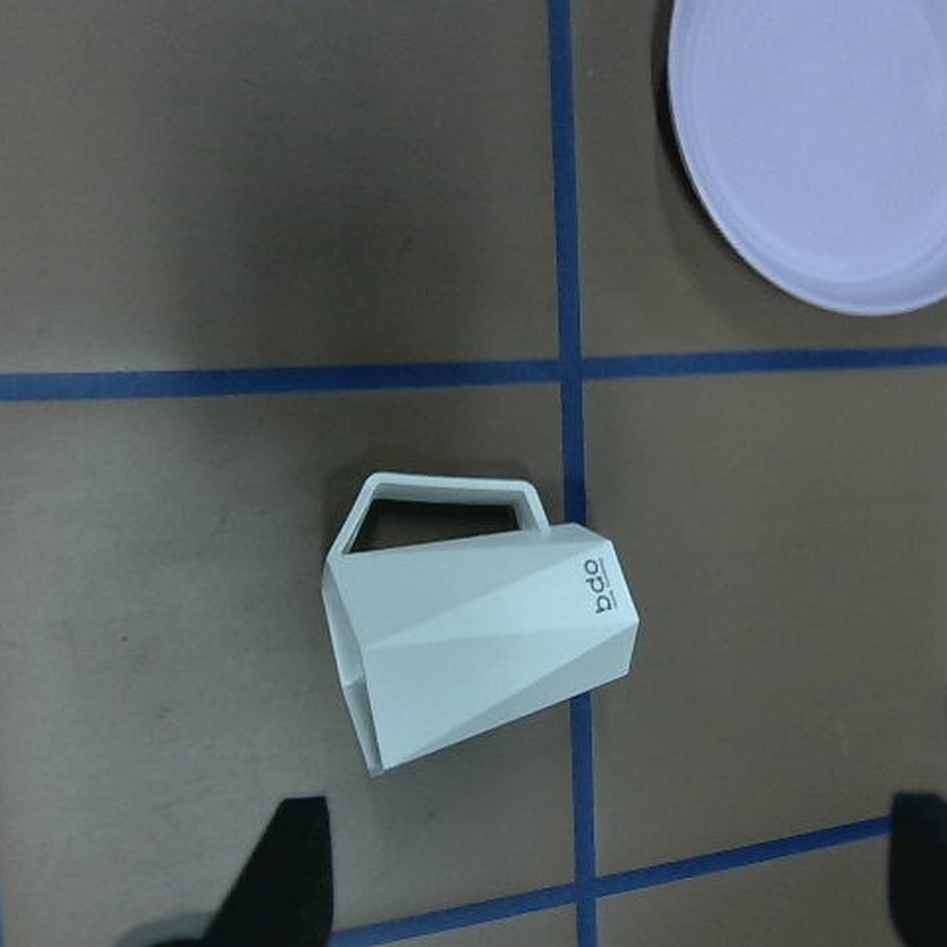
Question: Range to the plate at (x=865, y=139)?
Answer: 16.6 inches

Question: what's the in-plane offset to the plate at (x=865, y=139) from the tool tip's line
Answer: right 5.4 inches, up 7.3 inches

